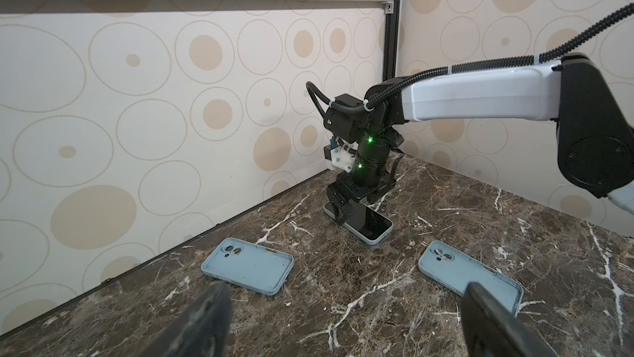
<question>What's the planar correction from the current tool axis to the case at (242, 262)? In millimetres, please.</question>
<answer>left 178 millimetres, down 296 millimetres</answer>
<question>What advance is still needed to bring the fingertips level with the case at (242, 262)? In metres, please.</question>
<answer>about 0.27 metres</answer>
